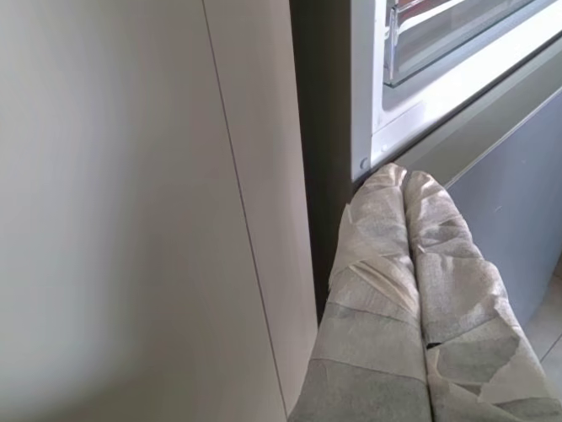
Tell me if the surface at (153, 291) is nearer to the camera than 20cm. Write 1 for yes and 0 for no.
0
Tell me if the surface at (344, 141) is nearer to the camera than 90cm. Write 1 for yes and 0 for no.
1
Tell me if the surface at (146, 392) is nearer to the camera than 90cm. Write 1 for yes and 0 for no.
1
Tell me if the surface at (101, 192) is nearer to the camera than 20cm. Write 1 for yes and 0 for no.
0
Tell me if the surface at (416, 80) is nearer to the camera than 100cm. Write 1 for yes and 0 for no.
1
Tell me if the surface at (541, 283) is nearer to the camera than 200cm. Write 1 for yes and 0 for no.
1
